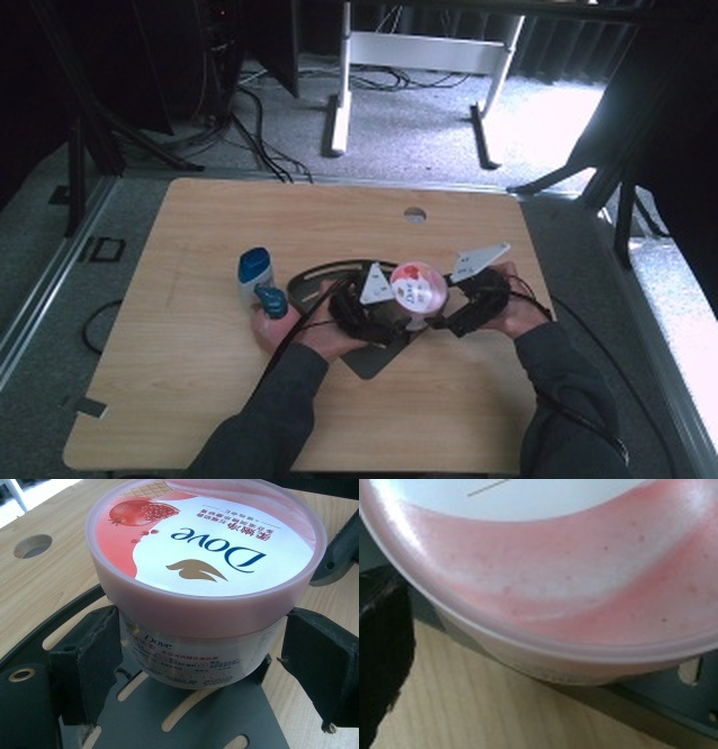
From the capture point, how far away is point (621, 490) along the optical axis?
6.5 cm

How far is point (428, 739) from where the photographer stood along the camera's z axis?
177 mm

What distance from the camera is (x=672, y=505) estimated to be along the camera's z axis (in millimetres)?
64

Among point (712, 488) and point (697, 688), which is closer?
point (712, 488)

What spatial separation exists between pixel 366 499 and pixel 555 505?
0.028 metres

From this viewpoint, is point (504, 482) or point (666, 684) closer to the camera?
point (504, 482)

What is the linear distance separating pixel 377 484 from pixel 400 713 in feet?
0.424

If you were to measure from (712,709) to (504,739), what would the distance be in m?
0.079

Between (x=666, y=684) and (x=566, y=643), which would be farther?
(x=666, y=684)

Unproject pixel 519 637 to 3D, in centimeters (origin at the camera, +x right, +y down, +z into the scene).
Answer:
(-0.2, 0.3, 6.1)

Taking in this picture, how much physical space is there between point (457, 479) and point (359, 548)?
0.147 m

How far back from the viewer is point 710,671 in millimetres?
182

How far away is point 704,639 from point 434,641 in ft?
0.464

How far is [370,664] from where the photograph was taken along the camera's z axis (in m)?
0.074

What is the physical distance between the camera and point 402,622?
8.2 centimetres

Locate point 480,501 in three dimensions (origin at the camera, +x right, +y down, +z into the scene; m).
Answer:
(-0.008, -0.016, 0.065)

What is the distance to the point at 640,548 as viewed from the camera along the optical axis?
0.063 m

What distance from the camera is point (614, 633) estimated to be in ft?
0.201

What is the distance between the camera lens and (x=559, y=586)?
62 millimetres

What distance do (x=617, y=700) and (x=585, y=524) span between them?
3.92 inches

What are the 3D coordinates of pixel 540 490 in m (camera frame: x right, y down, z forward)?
(0.000, -0.018, 0.065)
